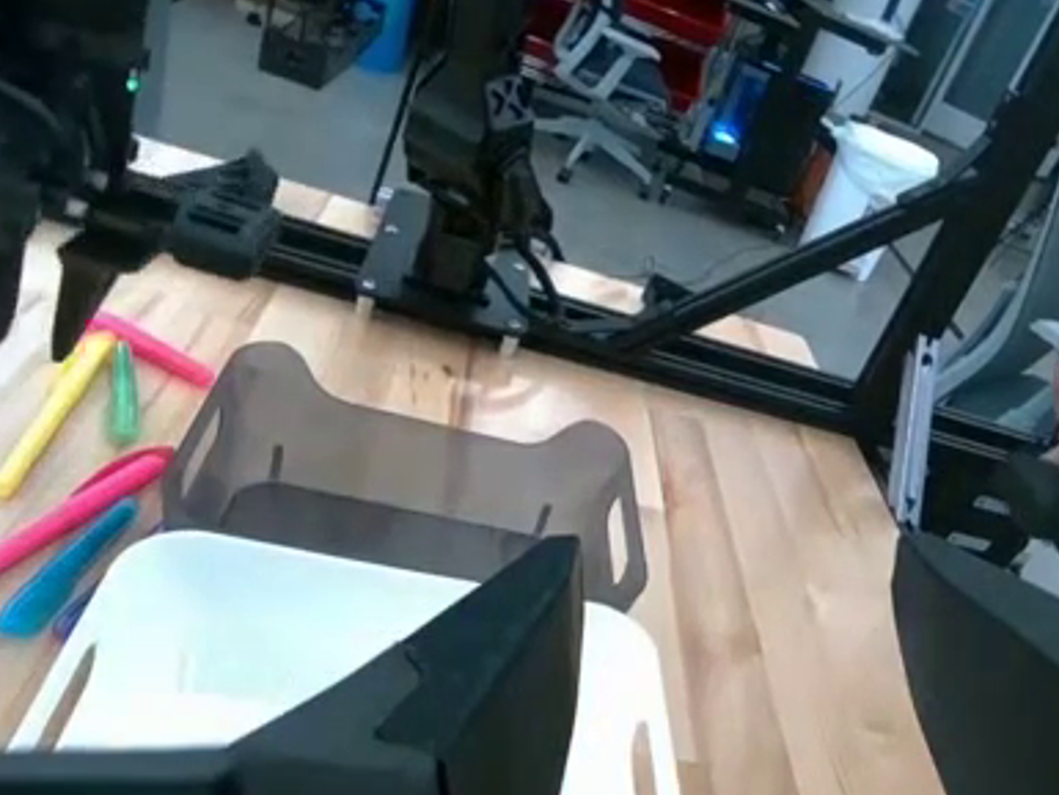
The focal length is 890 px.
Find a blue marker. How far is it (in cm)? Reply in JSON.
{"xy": [42, 595], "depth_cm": 35.7}
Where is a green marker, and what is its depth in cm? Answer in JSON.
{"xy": [122, 405], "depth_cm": 46.8}
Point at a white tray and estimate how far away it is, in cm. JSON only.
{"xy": [232, 623], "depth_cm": 33.6}
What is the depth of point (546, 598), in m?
0.086
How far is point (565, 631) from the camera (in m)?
0.091
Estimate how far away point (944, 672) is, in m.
0.091
